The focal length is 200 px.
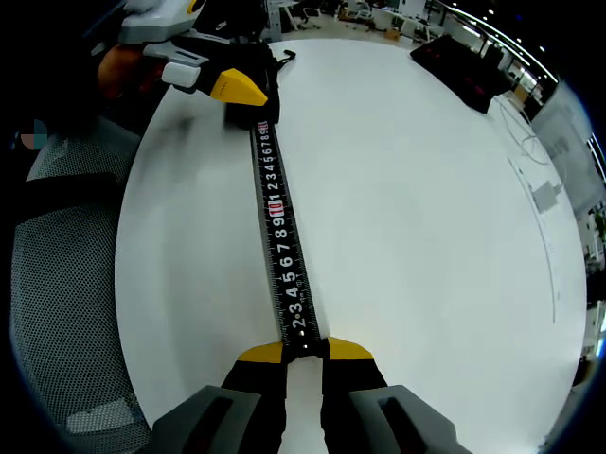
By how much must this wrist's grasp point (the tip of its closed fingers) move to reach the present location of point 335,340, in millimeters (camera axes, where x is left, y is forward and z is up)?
(-13, -28, 8)

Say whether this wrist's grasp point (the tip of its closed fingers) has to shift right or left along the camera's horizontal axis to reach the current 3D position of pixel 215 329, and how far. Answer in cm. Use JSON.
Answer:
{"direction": "left", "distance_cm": 7.1}

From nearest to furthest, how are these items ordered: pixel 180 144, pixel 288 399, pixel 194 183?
pixel 288 399
pixel 194 183
pixel 180 144

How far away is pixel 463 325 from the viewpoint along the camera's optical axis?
0.393ft

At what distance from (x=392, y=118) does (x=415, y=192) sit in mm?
101

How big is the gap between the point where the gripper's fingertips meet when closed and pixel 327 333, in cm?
1.2

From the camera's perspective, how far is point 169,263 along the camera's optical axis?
0.147m

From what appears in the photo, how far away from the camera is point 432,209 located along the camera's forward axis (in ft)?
0.491

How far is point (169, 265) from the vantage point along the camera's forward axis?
14.6 centimetres

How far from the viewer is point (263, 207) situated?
0.448 feet

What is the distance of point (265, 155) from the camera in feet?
0.502

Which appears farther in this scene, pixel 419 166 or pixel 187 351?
pixel 419 166

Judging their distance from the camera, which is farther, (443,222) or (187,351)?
(443,222)

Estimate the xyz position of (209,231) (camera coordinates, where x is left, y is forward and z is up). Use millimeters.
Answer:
(78, 153, 8)

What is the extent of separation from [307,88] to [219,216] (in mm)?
198

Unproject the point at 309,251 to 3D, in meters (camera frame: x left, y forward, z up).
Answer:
(-0.003, 0.144, -0.007)

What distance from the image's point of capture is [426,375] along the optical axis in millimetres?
111

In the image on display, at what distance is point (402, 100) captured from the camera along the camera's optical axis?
19.4cm

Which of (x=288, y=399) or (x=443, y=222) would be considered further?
(x=443, y=222)

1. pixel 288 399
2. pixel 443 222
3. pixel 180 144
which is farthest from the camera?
pixel 180 144

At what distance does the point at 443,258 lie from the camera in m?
0.137

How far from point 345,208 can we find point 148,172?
9.36 inches

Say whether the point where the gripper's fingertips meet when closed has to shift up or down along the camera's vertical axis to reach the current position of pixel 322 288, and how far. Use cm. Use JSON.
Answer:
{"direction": "up", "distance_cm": 2.9}

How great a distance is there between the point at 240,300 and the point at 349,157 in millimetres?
150

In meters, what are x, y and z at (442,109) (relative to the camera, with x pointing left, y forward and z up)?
(-0.203, 0.194, 0.195)

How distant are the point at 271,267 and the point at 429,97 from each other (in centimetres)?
32.3

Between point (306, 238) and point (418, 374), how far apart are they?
0.464 ft
